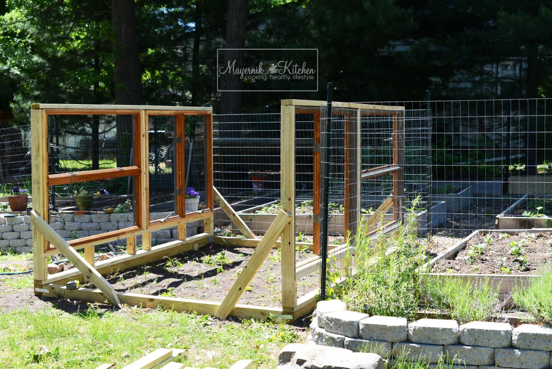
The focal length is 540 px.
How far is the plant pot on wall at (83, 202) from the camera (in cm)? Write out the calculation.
Edge pixels: (74, 198), (93, 198)
Actual size ~ 33.4 cm
Size in pixels = 93 - 74 = 19 px
Depth = focal length * actual size / size in pixels = 540 * 33.4 / 19 = 949.3 cm
